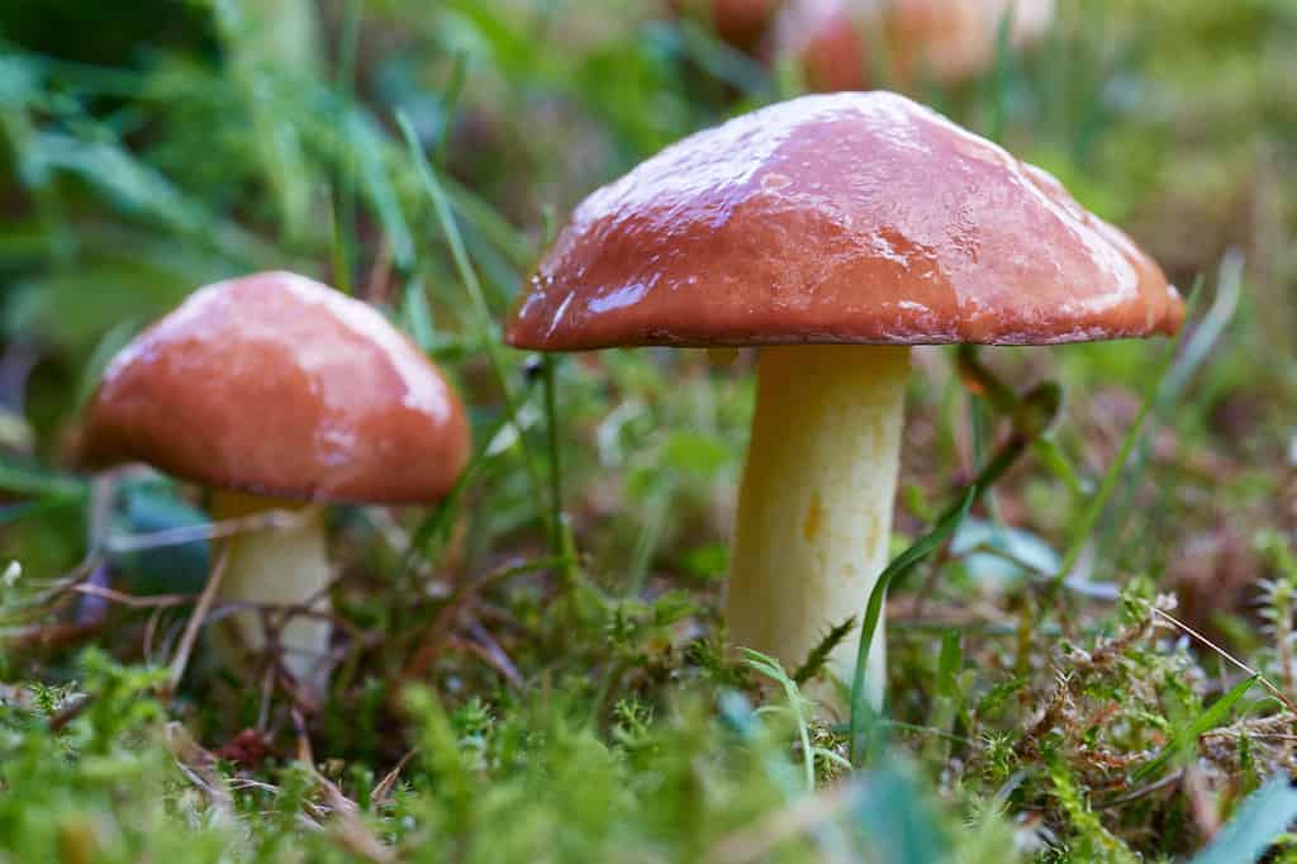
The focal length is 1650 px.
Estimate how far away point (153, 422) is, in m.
0.22
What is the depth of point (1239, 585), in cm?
25.0
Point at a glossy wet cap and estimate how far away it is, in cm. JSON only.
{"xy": [839, 243], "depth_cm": 17.5}
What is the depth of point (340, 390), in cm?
22.5
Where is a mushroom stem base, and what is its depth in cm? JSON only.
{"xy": [816, 501], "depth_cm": 21.1}
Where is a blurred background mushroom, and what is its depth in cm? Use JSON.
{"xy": [278, 440], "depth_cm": 22.0}
